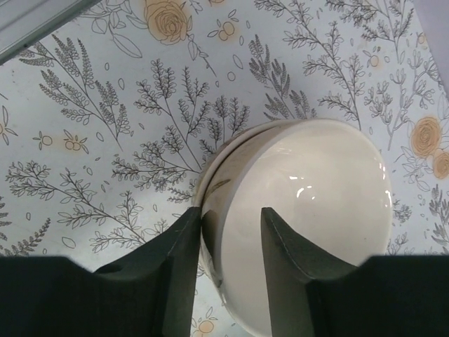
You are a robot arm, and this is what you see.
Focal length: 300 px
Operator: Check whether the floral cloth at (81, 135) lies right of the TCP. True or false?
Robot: False
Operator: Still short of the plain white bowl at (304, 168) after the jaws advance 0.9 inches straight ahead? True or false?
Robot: True
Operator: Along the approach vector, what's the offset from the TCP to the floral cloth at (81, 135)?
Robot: About 6.0 centimeters
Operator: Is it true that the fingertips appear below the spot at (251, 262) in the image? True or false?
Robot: False
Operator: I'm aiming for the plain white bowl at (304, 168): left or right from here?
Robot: Right
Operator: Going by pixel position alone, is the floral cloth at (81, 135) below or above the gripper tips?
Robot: Above
